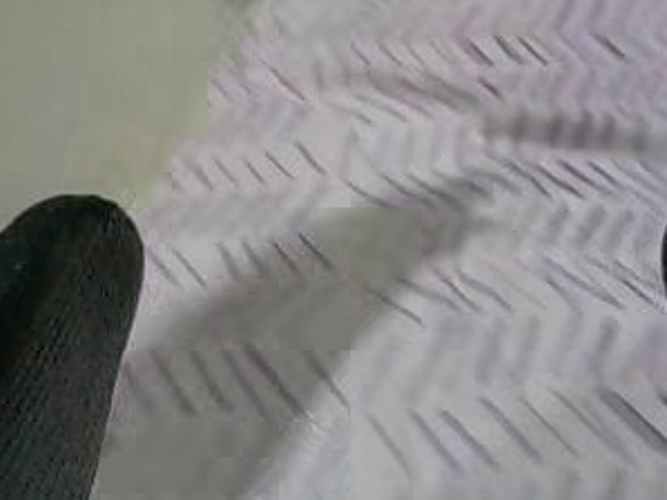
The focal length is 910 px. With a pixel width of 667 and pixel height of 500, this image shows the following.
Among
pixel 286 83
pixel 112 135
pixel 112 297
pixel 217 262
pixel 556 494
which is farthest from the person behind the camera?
pixel 286 83

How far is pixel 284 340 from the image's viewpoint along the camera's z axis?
388 mm

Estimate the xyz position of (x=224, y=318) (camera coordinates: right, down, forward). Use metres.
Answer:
(-0.047, 0.029, 0.400)

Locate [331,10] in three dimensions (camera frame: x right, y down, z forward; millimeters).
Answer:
(-1, -151, 561)

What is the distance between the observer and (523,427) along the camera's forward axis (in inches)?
13.76

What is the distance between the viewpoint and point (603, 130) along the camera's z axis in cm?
45.8

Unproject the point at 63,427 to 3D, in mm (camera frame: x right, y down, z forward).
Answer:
(-23, 15, 79)

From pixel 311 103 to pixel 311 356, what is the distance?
0.17m

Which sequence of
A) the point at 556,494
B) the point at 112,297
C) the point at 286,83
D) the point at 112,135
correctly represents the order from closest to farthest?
1. the point at 112,297
2. the point at 112,135
3. the point at 556,494
4. the point at 286,83

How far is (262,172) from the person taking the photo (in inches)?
18.27

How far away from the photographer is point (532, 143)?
1.498ft

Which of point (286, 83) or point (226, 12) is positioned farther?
point (286, 83)

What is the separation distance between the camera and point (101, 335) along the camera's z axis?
0.09 metres

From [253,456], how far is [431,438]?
2.68 inches

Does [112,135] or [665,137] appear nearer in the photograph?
[112,135]

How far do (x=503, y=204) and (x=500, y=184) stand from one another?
14 millimetres

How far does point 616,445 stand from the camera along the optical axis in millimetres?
343

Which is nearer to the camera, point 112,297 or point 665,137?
point 112,297

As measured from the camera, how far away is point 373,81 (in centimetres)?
50.5

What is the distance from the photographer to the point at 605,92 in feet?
1.57

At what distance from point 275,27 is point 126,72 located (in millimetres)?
331

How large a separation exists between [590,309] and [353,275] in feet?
0.34

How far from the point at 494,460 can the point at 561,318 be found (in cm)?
7.4
